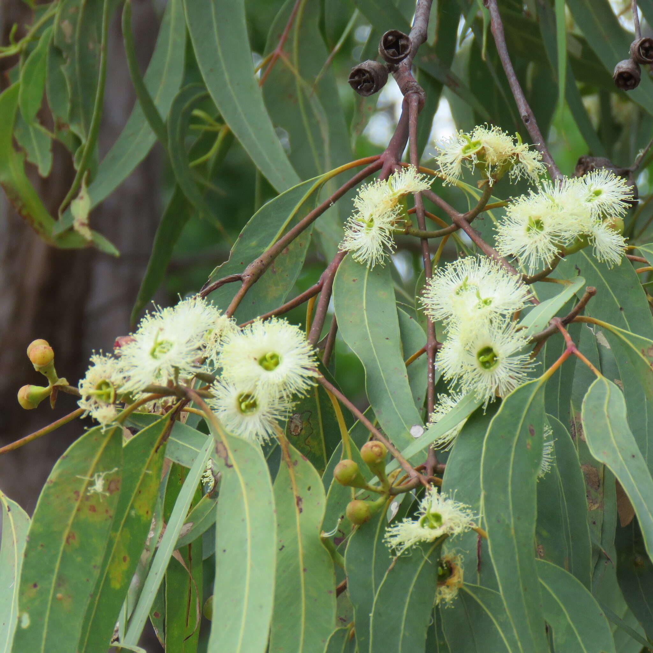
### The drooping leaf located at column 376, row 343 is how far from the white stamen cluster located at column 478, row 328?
0.03 metres

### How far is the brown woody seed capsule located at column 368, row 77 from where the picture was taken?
0.30 metres

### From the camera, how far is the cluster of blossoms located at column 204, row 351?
0.24 metres

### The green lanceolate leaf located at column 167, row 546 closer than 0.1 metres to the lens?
no

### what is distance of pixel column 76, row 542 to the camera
0.23 metres

